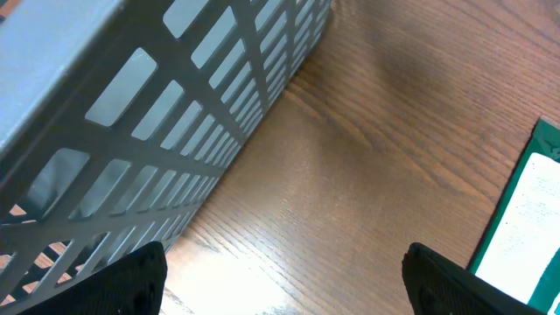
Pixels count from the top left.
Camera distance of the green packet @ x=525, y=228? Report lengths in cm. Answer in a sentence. Looking through the camera, the green packet @ x=525, y=228 is about 27.2 cm away.
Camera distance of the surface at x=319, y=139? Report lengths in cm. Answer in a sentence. Looking through the camera, the surface at x=319, y=139 is about 31.3 cm away.
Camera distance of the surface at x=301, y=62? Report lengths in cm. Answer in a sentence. Looking through the camera, the surface at x=301, y=62 is about 29.8 cm away.
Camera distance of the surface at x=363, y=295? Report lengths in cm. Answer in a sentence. Looking through the camera, the surface at x=363, y=295 is about 28.5 cm away.
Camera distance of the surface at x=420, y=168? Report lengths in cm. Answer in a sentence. Looking through the camera, the surface at x=420, y=168 is about 30.1 cm away.
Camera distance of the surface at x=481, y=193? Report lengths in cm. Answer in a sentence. Looking through the camera, the surface at x=481, y=193 is about 29.2 cm away.
